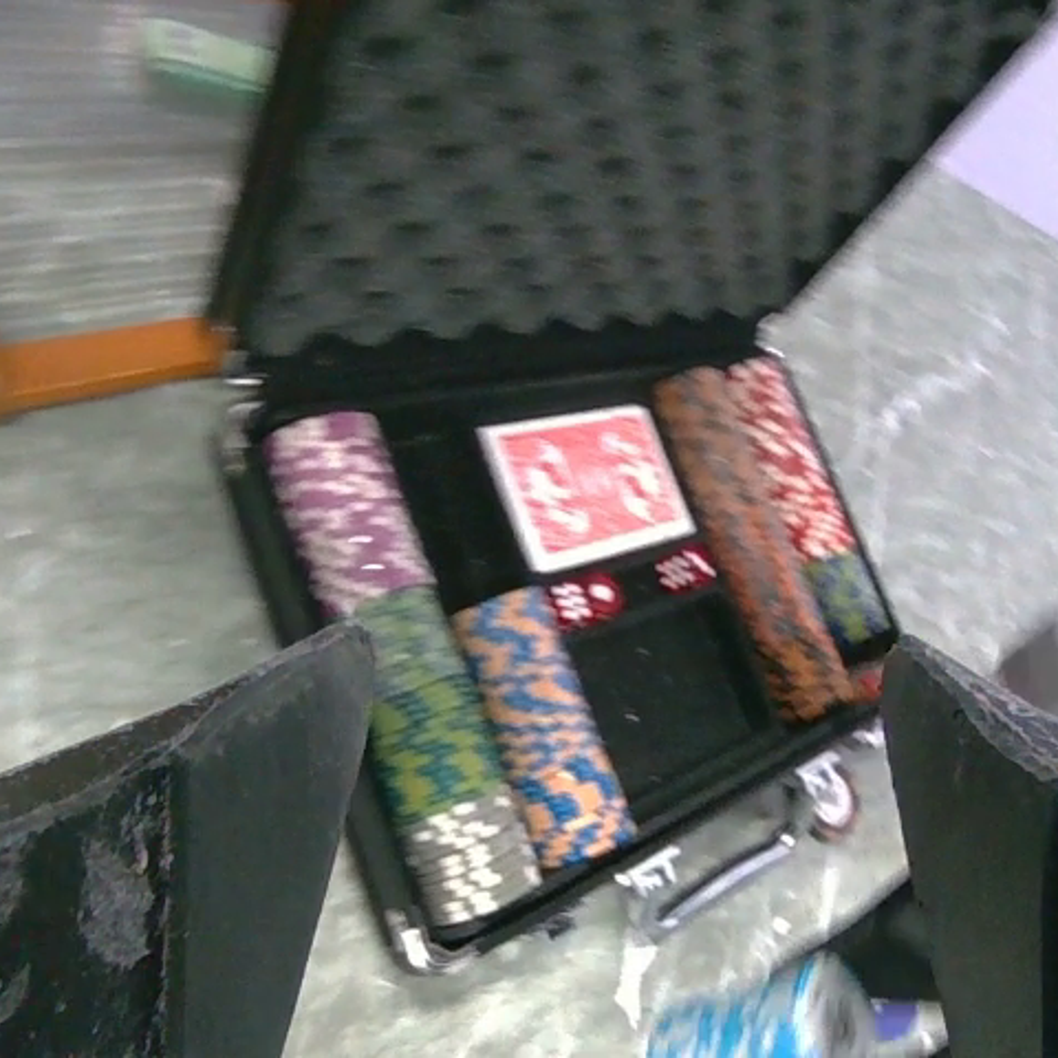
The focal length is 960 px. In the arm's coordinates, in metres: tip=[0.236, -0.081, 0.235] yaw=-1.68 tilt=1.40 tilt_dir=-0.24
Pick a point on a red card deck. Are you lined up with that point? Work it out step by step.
Red card deck: pixel (589, 486)
Going straight down, the gripper lands at: (232, 832)
Gap right in the image ≈ 0.111 m
Gap up in the image ≈ 0.157 m
Image right, in the arm's axes = (cos(yaw), sin(yaw)) = (cos(-1.68), sin(-1.68)) = (-0.109, -0.994)
Image up, in the arm's axes = (-sin(yaw), cos(yaw)) = (0.994, -0.109)
Move = gap right * image right + gap up * image up = 0.111 * (-0.109, -0.994) + 0.157 * (0.994, -0.109) = (0.144, -0.127) m
Target = tip + move = (0.236, -0.081) + (0.144, -0.127) = (0.380, -0.208) m
Distance to move = sqrt(0.144^2 + (-0.127)^2) = 0.192 m
Lined up (within 0.02 m)? 0.192 >= 0.02, so no
